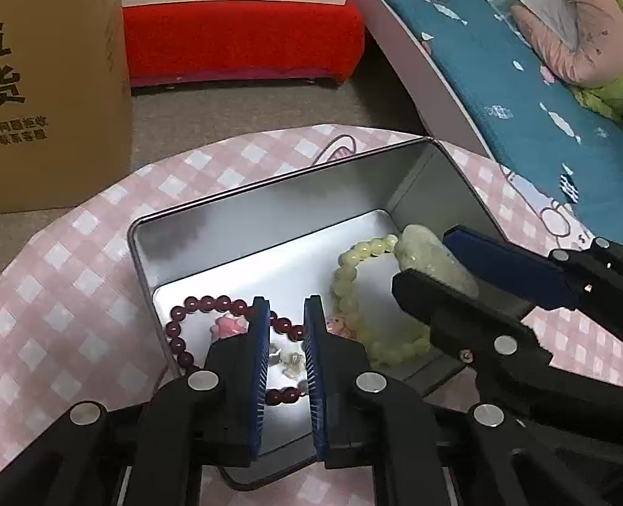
- distance camera to the tall cardboard box at (x=8, y=57) (mm): 466
- range the silver tin box at (x=282, y=206) to the tall cardboard box at (x=8, y=57) (mm): 694
- the spot at pixel (x=156, y=141) depth estimate (mm): 1066
